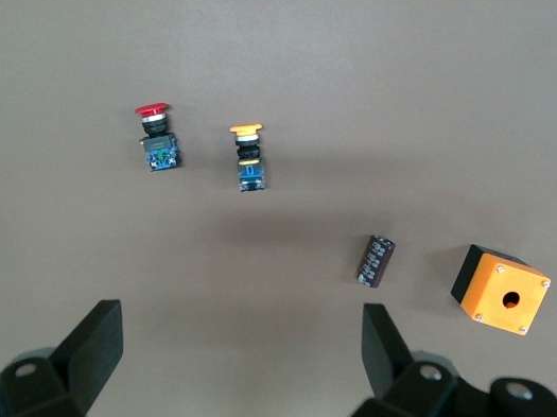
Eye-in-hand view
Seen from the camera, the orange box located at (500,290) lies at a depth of 0.49 m.
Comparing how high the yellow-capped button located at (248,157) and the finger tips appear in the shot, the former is higher.
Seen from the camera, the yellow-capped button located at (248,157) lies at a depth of 0.49 m.
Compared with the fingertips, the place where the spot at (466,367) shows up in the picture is lower.
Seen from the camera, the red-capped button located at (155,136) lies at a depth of 0.49 m.
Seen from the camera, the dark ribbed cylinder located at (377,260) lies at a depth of 0.52 m.
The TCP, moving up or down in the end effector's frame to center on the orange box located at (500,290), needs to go 0.13 m down.
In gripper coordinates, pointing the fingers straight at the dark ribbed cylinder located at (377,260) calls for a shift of 0.14 m right and 0.10 m down.
